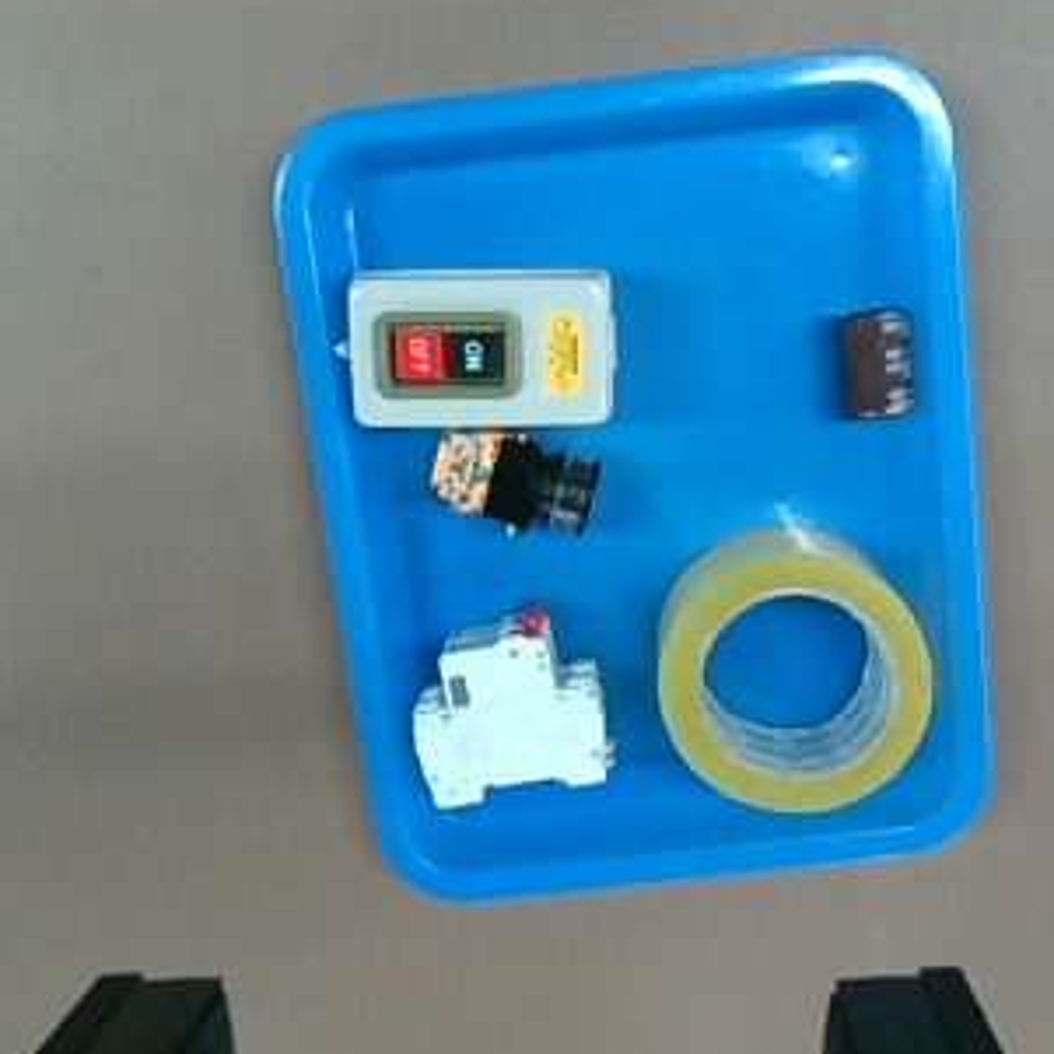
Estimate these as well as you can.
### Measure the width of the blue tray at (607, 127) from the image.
I'd put it at 10.4 inches.

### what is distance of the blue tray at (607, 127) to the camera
About 20.9 inches from the camera.

